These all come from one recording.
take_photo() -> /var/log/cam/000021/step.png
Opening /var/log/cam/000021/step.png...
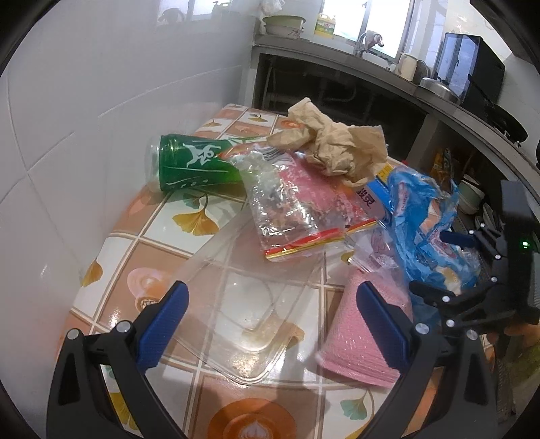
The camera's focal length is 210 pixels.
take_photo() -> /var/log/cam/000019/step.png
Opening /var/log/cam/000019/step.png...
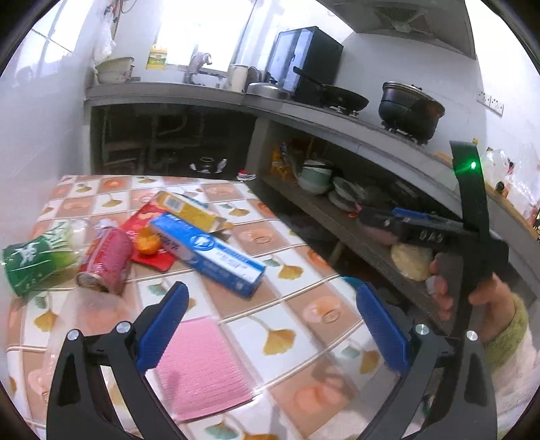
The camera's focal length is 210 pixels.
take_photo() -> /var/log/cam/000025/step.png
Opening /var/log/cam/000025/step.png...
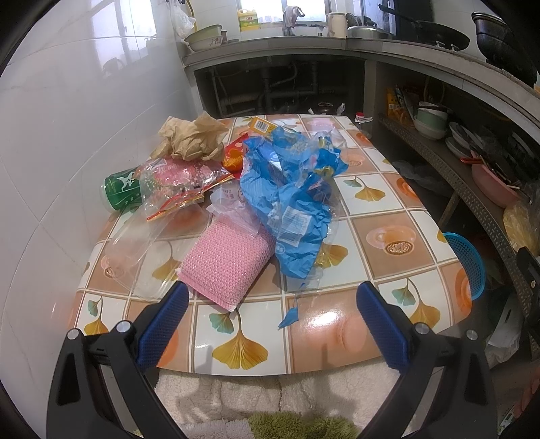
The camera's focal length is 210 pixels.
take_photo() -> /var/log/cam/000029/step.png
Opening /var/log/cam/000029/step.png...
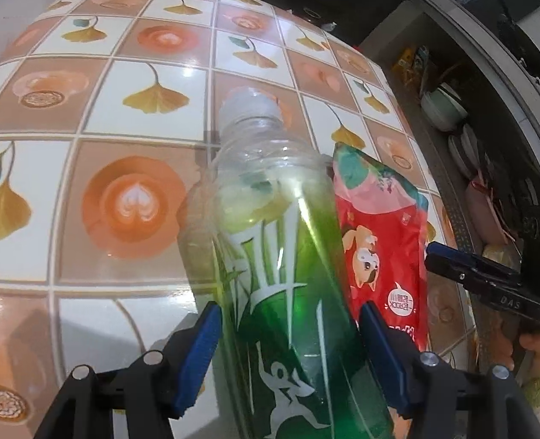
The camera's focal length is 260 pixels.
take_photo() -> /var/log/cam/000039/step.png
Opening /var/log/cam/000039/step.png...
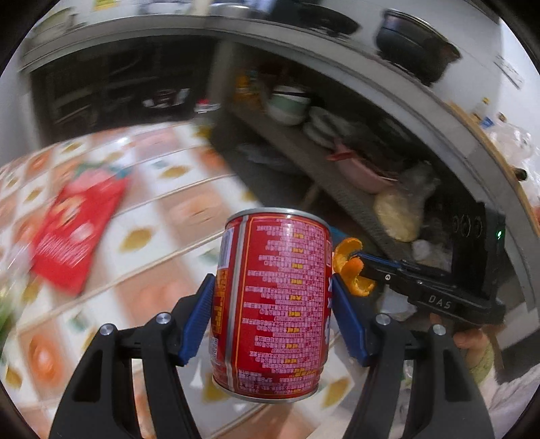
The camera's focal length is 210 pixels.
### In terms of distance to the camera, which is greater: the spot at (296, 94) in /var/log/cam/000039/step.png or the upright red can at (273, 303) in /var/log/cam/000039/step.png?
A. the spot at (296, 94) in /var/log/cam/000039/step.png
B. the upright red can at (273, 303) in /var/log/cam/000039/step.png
A

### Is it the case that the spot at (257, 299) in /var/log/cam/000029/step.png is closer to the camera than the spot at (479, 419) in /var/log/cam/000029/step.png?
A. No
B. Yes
A

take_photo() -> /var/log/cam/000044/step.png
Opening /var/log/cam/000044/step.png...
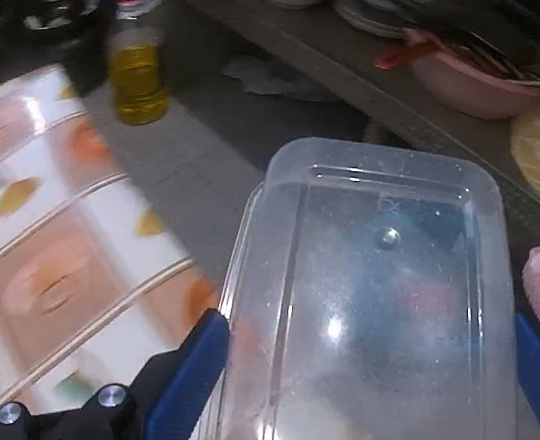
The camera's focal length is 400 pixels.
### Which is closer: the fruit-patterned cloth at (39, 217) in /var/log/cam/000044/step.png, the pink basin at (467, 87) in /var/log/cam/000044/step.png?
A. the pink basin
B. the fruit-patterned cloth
B

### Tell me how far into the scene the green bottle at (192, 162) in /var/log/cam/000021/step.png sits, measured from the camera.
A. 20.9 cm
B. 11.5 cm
A

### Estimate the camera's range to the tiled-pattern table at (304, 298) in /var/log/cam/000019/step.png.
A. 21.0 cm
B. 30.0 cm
B

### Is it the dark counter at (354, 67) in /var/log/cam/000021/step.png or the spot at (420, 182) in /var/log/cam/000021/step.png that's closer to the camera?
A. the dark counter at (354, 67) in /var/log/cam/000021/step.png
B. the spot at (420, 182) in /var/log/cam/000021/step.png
B

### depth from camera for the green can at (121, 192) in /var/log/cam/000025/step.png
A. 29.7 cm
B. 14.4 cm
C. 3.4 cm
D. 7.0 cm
A

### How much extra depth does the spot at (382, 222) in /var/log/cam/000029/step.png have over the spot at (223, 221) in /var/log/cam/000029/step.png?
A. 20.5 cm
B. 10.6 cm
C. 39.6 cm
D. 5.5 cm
D

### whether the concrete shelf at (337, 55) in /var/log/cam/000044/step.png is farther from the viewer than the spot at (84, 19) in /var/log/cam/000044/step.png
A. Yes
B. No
B

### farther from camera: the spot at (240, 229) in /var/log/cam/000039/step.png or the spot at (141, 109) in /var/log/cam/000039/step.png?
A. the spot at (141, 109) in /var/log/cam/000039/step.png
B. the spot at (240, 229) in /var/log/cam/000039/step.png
A

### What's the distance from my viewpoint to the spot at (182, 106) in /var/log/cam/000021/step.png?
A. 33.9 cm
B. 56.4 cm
A

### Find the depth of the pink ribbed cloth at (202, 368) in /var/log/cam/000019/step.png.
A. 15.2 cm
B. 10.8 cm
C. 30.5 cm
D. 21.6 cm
A

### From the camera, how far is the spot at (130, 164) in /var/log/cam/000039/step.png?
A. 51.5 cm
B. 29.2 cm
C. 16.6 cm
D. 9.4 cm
B

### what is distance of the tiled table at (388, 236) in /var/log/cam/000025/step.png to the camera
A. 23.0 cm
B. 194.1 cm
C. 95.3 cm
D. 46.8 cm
A

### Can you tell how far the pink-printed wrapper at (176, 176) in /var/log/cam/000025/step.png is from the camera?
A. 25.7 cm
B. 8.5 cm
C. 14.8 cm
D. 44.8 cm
A

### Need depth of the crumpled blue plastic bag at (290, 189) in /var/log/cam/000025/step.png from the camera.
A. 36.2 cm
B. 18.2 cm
B

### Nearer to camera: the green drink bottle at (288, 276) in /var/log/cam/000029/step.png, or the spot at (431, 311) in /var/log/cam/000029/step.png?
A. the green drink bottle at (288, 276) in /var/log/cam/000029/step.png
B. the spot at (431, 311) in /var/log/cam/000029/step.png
A

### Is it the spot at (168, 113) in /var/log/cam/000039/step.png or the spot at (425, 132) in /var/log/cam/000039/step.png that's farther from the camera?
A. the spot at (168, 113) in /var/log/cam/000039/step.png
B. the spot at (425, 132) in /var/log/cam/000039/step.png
A

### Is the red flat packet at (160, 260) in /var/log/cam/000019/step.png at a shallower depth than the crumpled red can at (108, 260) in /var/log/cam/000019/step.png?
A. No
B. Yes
A

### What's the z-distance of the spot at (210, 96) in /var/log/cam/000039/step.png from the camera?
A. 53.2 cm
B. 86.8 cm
B

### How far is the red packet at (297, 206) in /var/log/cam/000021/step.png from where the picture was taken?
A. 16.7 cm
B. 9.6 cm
A

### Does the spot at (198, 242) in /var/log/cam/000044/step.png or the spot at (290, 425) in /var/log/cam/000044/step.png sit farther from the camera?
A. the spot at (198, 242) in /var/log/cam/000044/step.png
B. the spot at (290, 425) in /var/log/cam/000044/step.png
A

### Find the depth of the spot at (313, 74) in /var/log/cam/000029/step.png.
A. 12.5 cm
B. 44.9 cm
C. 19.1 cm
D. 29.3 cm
D

